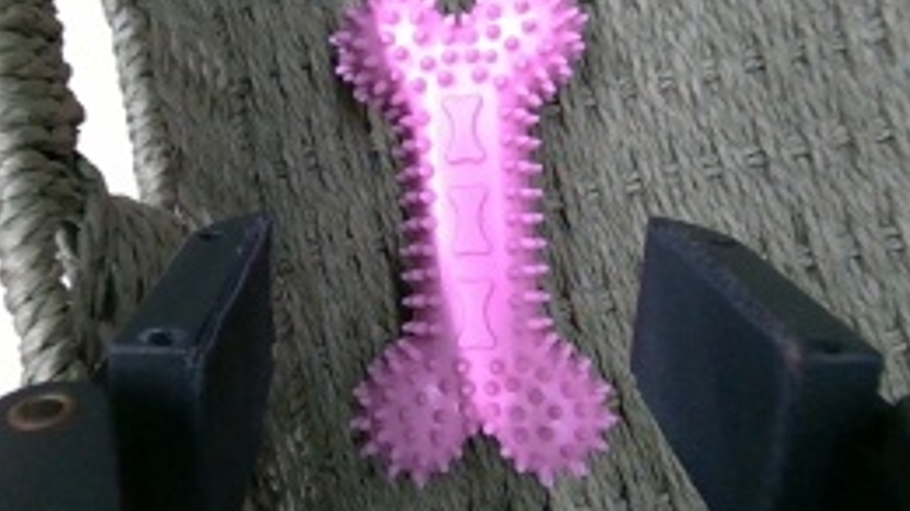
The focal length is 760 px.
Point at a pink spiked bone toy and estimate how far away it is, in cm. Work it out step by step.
Location: (460, 75)
Endpoints: (453, 17), (485, 432)
Apparent size = √((485 - 453)² + (432 - 17)²) = 416 px
Real size ≈ 9.3 cm
Distance = focal length · real size / apparent size = 760 · 9.3 / 416 = 17.0 cm
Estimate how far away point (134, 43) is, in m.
0.14
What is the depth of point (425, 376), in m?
0.17
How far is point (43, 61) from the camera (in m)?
0.10
